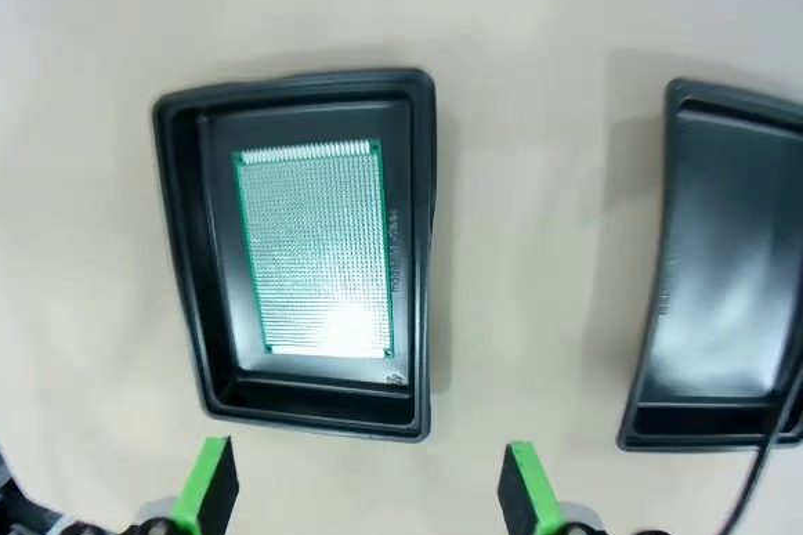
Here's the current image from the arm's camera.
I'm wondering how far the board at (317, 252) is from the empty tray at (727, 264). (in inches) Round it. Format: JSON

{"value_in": 9}

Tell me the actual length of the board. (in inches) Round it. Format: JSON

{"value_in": 5}

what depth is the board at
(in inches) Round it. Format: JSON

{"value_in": 10}

